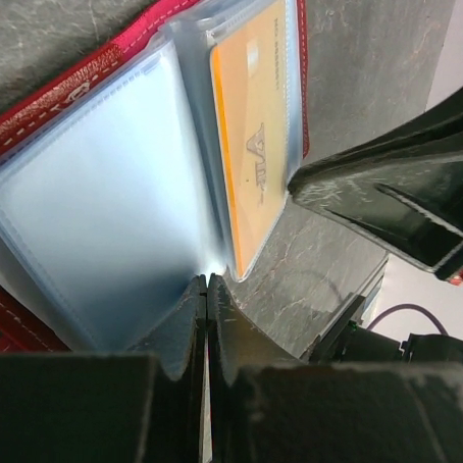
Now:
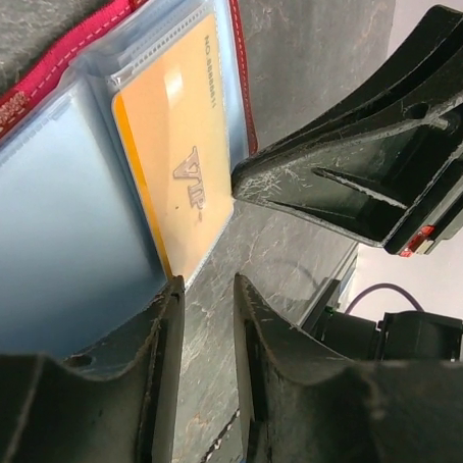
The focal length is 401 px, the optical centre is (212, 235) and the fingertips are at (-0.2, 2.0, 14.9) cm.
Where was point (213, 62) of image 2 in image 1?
[279, 46]
